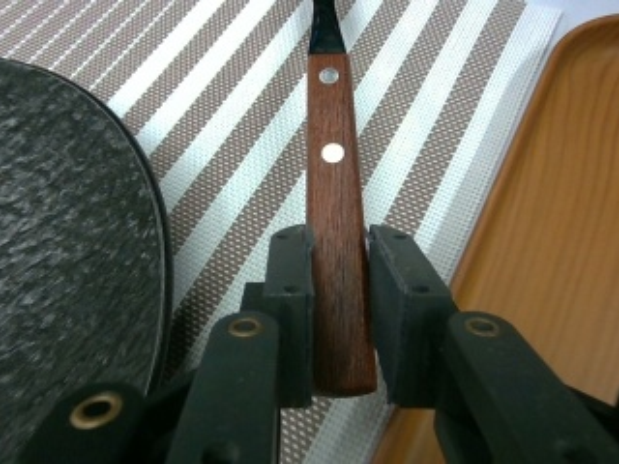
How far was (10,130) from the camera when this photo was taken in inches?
5.98

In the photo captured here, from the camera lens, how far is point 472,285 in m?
0.129

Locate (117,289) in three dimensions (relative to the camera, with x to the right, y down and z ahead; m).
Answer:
(-0.056, 0.017, 0.121)

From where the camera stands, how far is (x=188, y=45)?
0.612 feet

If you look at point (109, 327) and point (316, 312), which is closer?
point (316, 312)

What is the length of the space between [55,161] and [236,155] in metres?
0.063

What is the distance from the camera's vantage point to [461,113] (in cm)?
16.1

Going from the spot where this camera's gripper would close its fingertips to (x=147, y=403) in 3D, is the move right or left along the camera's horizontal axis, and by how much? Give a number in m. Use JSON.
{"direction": "left", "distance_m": 0.031}

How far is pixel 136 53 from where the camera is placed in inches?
7.35

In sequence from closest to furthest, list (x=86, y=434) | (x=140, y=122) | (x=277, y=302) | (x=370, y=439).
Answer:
1. (x=86, y=434)
2. (x=277, y=302)
3. (x=370, y=439)
4. (x=140, y=122)

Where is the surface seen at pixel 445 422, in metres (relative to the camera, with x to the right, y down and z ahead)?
(0.022, 0.031, 0.068)

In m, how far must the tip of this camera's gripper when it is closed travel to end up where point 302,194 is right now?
0.043

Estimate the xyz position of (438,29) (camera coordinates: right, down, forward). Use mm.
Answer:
(55, -87, 181)

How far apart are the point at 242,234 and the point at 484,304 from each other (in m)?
0.081

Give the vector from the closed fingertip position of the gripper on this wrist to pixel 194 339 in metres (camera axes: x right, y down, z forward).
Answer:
(-0.044, 0.026, 0.016)

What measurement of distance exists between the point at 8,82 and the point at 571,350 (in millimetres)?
210

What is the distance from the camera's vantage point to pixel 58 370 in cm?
11.9

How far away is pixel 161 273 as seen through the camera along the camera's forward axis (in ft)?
0.381

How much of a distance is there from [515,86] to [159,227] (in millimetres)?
143

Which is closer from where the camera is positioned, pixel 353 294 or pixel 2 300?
pixel 353 294

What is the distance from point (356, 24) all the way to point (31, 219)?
0.152m

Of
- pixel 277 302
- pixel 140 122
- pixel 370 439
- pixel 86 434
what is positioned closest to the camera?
pixel 86 434

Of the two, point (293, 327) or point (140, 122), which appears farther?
point (140, 122)

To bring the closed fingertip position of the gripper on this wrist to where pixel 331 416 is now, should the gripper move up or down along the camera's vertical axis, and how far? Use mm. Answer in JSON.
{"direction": "down", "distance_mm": 45}

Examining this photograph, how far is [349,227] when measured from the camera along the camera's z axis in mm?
96

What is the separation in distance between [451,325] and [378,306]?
0.021 meters

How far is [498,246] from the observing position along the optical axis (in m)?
0.134
